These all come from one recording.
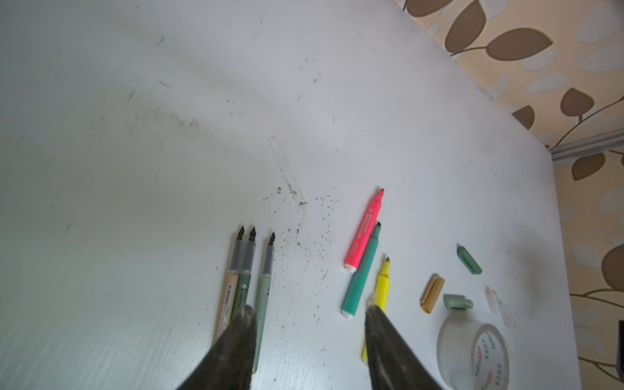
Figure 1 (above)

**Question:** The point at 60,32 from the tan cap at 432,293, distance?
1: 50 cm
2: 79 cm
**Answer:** 1: 50 cm

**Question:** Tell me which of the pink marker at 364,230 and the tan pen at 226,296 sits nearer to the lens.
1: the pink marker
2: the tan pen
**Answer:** 2: the tan pen

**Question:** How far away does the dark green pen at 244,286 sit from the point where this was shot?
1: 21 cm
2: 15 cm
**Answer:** 1: 21 cm

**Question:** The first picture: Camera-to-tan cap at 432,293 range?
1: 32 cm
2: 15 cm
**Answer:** 1: 32 cm

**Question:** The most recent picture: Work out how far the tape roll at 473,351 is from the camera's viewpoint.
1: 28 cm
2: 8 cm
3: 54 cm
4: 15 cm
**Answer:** 1: 28 cm

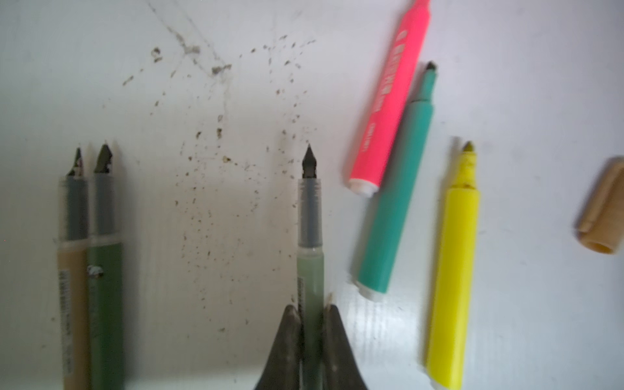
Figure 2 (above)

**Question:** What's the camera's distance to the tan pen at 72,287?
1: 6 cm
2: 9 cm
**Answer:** 2: 9 cm

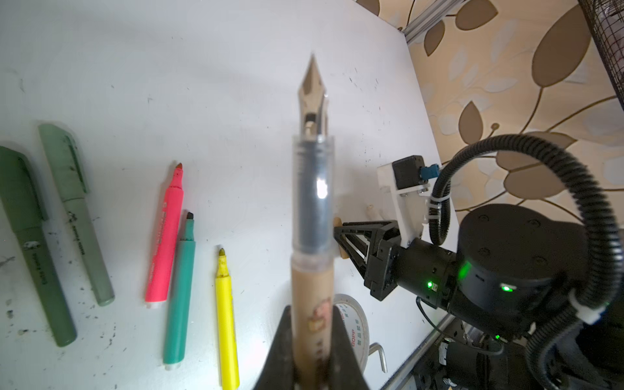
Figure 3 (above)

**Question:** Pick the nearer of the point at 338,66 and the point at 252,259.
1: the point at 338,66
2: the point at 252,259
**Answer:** 2: the point at 252,259

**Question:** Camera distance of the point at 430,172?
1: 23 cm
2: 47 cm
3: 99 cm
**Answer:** 1: 23 cm

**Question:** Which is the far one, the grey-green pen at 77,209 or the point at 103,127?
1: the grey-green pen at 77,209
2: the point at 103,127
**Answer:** 2: the point at 103,127

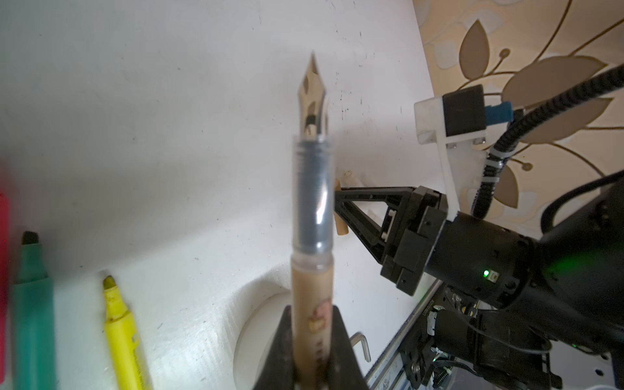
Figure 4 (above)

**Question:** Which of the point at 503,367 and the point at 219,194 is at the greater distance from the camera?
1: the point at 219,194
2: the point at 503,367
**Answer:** 2: the point at 503,367

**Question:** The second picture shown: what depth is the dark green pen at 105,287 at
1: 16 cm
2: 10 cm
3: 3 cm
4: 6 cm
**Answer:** 2: 10 cm

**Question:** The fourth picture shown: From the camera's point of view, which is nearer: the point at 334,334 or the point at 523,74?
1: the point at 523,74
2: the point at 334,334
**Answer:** 2: the point at 334,334

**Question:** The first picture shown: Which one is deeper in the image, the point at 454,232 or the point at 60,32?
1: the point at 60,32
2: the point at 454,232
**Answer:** 2: the point at 454,232

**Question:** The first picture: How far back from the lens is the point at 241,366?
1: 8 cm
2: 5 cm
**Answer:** 1: 8 cm

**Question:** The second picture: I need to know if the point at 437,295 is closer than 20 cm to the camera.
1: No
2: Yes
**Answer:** 2: Yes

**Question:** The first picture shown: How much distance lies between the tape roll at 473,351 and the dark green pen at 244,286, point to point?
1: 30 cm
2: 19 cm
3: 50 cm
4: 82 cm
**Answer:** 1: 30 cm

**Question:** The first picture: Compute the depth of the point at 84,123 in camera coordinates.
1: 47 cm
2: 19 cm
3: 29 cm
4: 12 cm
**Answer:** 2: 19 cm

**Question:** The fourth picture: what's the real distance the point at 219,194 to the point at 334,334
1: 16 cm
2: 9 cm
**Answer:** 1: 16 cm

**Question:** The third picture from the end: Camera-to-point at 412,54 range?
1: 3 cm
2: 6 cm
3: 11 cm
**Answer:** 3: 11 cm

